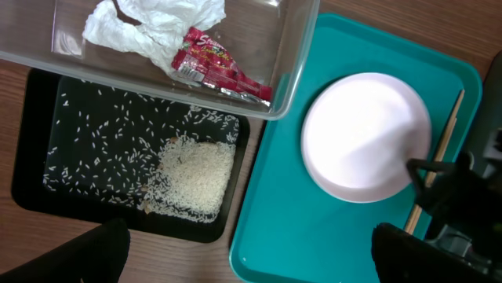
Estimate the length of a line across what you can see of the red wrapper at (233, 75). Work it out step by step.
Real size: about 12.5 cm
Edges: (181, 49), (271, 94)
Size in the image = sqrt((271 - 181)^2 + (94 - 49)^2) = 101 px
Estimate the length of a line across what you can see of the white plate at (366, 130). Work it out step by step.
Real size: about 19.4 cm
Edges: (328, 192), (402, 81)
Size in the image = sqrt((402 - 328)^2 + (192 - 81)^2) = 133 px
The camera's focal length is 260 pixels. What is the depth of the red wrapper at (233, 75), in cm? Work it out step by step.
Distance = focal length * real size / size in the image = 260 * 12.5 / 101 = 32.2 cm
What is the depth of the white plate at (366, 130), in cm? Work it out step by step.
Distance = focal length * real size / size in the image = 260 * 19.4 / 133 = 37.9 cm
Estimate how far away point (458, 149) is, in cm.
39.9
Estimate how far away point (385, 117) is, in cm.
38.0
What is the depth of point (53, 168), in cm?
34.6
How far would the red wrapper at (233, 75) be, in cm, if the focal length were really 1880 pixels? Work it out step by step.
Distance = focal length * real size / size in the image = 1880 * 12.5 / 101 = 232.7 cm
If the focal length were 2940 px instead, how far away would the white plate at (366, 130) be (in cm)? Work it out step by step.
Distance = focal length * real size / size in the image = 2940 * 19.4 / 133 = 428.8 cm
